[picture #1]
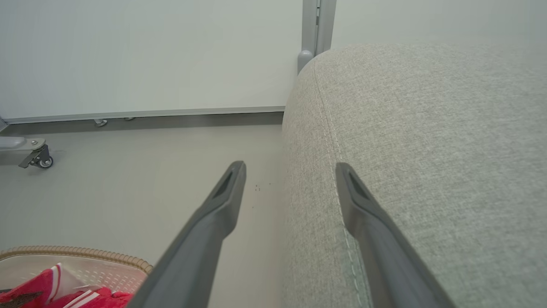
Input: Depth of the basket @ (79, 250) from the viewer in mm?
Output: 304
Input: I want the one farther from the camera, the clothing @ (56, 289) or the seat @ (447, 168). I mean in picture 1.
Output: clothing
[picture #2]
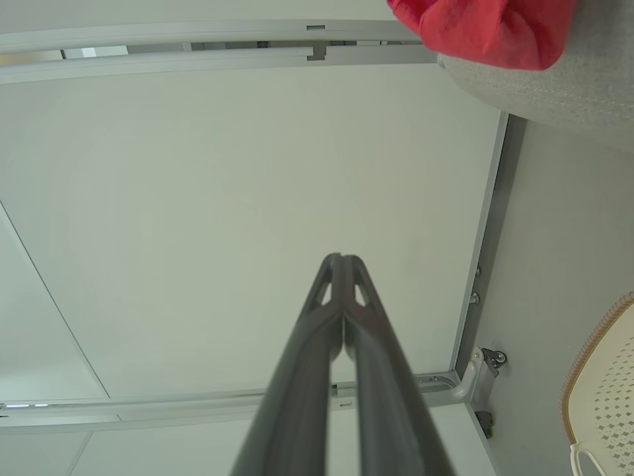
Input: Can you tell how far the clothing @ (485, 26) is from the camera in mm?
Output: 145
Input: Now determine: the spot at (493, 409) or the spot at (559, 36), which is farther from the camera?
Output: spot at (493, 409)
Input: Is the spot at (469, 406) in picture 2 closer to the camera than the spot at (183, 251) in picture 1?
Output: No
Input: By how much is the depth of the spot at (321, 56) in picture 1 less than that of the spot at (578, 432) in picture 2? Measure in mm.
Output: 140
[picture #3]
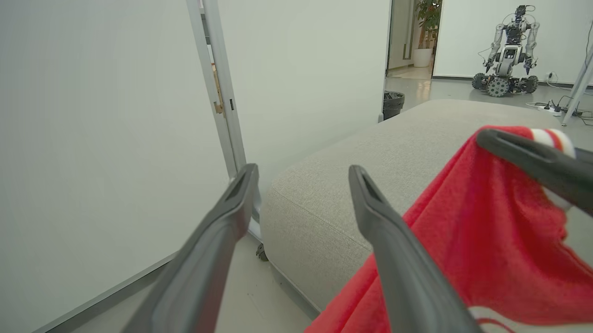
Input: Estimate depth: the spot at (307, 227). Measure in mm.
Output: 441
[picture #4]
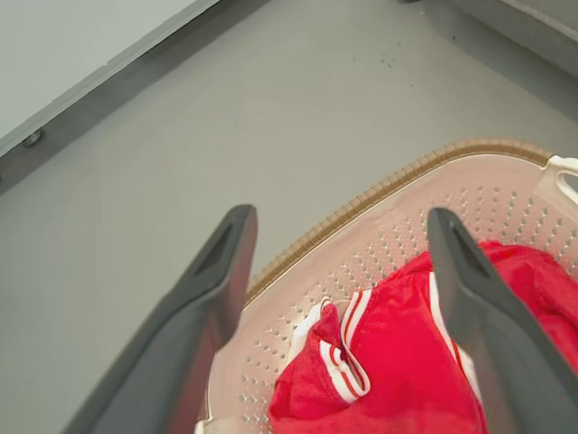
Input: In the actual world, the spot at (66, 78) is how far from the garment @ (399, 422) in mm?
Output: 571
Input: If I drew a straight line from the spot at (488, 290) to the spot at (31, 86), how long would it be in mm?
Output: 637
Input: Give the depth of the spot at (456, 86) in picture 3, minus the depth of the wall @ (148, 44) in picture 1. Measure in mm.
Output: 2640
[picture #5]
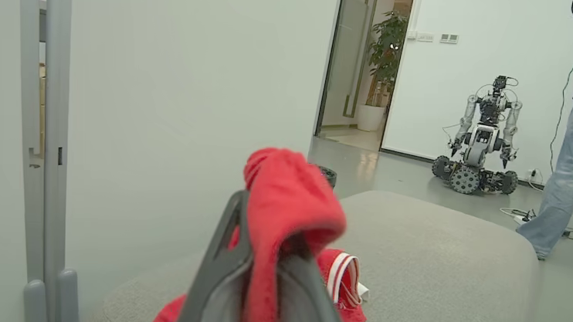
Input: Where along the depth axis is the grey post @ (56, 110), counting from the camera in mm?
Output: 642
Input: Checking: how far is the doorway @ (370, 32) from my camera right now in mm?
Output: 4975
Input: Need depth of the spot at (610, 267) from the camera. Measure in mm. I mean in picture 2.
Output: 517
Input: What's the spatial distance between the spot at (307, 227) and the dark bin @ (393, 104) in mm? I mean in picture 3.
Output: 1201
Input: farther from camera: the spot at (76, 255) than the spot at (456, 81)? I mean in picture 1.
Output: Yes
